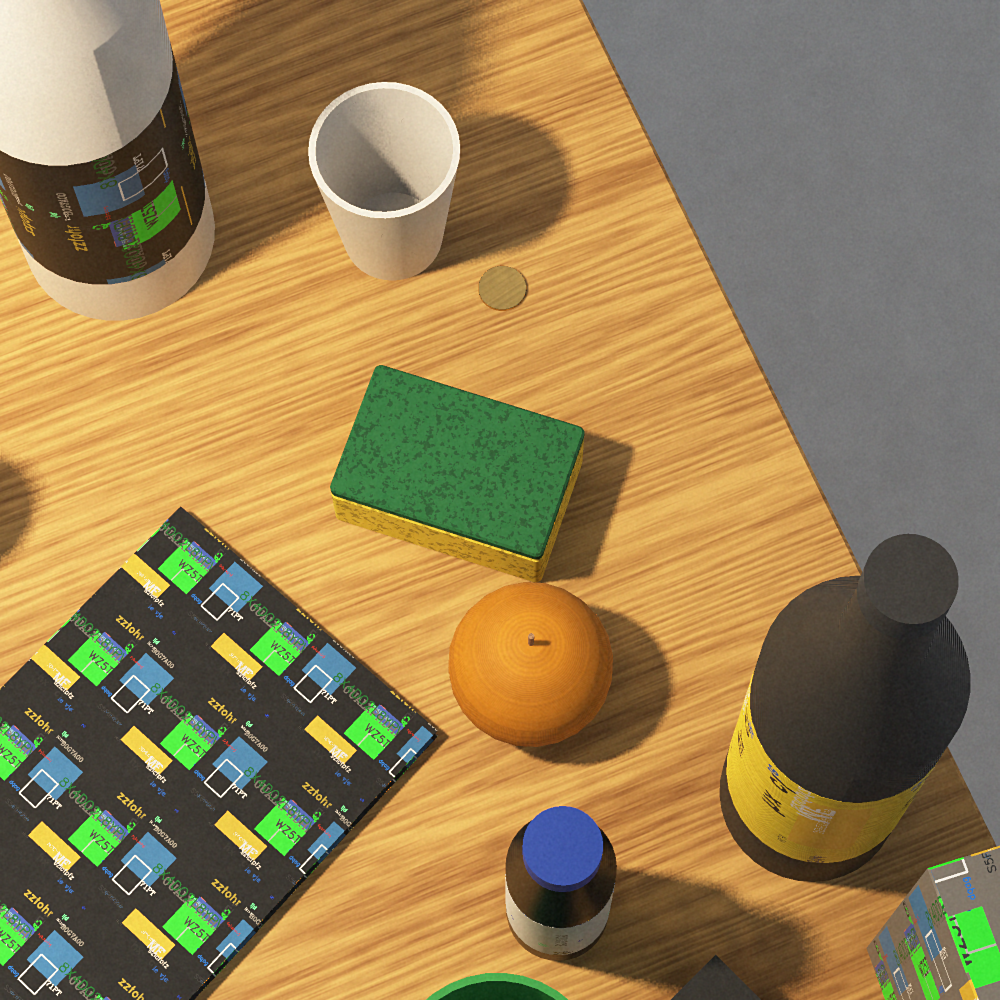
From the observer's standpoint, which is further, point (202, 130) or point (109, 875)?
point (202, 130)

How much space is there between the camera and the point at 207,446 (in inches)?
45.27

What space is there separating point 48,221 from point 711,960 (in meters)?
0.410

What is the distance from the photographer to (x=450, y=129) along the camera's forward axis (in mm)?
1106

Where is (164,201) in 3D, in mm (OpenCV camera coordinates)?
(-142, -127, 1090)

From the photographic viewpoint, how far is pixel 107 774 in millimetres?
1090

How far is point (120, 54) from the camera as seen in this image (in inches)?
38.23

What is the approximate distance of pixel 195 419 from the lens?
1.154m

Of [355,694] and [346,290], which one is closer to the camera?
[355,694]

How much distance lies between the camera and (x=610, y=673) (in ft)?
3.520

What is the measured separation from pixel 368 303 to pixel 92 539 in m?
0.165

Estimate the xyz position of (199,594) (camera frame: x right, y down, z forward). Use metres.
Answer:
(-0.131, 0.041, 1.116)

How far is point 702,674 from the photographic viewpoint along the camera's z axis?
43.83 inches

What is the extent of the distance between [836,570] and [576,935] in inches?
8.42

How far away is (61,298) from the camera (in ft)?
3.817

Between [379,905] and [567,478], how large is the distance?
7.79 inches
